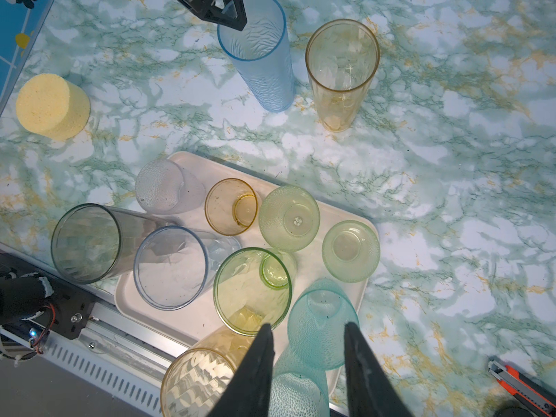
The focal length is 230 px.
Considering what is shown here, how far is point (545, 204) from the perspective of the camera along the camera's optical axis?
0.309m

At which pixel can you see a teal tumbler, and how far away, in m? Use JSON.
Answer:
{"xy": [322, 310], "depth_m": 0.254}

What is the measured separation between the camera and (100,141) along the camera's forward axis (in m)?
0.472

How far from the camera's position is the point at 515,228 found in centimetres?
31.6

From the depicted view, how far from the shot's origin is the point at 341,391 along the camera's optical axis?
35.0 centimetres

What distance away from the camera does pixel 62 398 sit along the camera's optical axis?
43.9 cm

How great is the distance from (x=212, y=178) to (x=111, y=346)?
1.007 feet

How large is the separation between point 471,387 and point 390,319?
0.142m

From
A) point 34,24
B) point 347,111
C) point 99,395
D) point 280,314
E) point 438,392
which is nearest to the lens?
point 280,314

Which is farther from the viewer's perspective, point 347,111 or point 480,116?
point 480,116

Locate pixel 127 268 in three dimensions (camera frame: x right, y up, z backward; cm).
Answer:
(-17.4, -6.5, -30.2)

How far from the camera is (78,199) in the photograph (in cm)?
46.9

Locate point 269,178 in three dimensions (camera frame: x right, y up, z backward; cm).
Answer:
(-1.0, 4.9, -40.1)

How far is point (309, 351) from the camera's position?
0.835 ft

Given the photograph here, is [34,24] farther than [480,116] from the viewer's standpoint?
Yes

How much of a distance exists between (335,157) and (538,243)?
0.331 metres

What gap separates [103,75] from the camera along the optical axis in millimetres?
483

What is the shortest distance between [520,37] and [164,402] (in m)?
0.689
